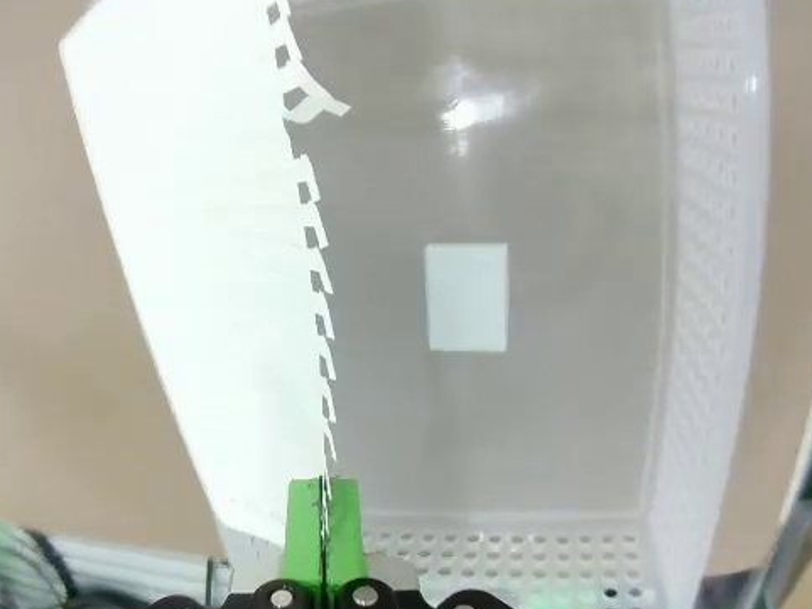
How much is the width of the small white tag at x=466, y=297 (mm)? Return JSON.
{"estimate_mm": 36}
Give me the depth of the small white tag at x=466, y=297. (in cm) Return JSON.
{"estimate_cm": 26}
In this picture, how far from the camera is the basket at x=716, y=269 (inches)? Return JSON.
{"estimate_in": 7}
